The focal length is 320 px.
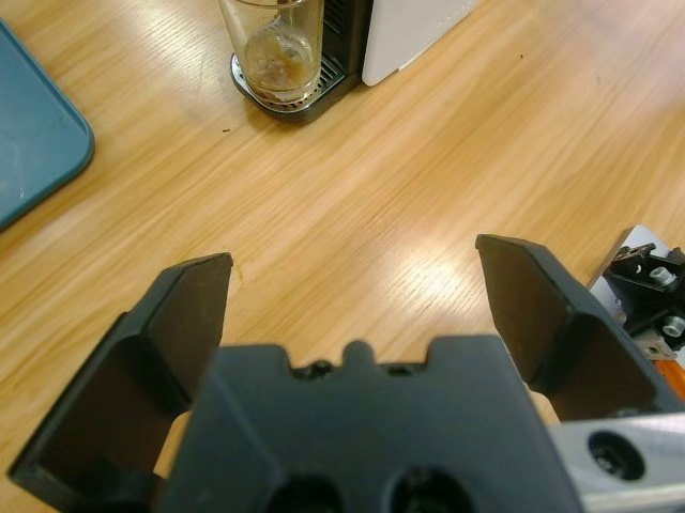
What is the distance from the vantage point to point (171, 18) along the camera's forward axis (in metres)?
0.300

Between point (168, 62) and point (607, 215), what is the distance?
440mm

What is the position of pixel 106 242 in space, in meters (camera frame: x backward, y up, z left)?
(-0.251, 0.028, 0.193)

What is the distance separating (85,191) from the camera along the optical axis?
0.257 meters

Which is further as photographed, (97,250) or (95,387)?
(97,250)

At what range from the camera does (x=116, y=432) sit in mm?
68

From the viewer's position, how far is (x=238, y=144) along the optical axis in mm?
280

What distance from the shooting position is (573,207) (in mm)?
305

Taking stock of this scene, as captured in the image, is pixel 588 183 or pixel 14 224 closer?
pixel 14 224

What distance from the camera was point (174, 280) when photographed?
8.8 cm

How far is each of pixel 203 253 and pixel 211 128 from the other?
0.115 m

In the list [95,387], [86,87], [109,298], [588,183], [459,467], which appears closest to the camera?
[459,467]

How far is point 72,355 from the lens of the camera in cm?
23.1

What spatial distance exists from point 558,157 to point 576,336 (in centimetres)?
31.5

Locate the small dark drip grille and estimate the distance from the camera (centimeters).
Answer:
(331, 75), 27.5 centimeters

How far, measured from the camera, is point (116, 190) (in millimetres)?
260

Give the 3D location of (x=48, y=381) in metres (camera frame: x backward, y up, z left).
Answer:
(-0.226, -0.076, 0.219)

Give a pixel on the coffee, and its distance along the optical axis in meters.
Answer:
[280, 66], 0.229 meters

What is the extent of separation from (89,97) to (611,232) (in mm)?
496
